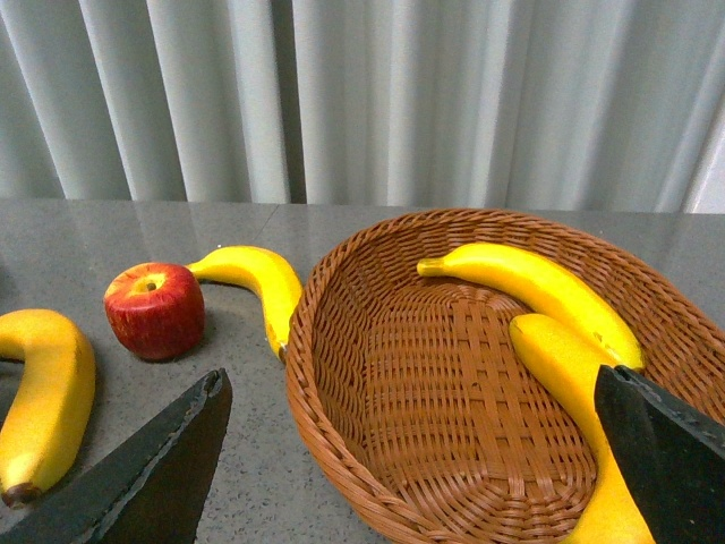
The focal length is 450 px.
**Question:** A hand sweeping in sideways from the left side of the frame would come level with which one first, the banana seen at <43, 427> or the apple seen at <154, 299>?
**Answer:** the banana

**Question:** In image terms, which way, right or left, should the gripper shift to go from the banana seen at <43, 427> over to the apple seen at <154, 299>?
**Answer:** right

